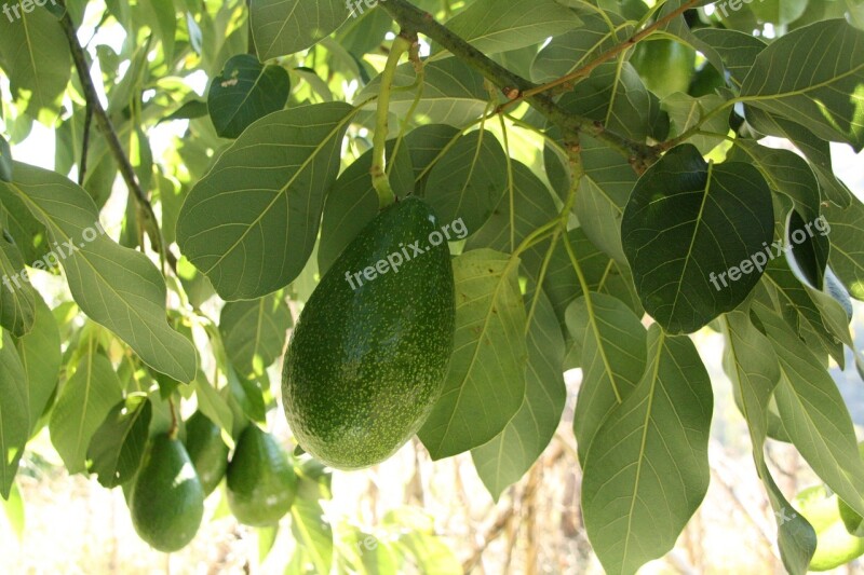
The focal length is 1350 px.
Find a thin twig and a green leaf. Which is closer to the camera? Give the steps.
Thin twig: at (84, 145), depth ≈ 94.3 cm
Green leaf: at (754, 408), depth ≈ 70.1 cm
Comparison: 70.1 < 94.3
Closer to the camera: green leaf
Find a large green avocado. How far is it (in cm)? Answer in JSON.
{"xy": [373, 342], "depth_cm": 64.0}
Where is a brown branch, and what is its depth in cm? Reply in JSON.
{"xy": [116, 144], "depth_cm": 91.5}
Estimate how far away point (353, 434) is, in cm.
64.1
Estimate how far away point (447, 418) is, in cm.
71.8
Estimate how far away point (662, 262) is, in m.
0.633
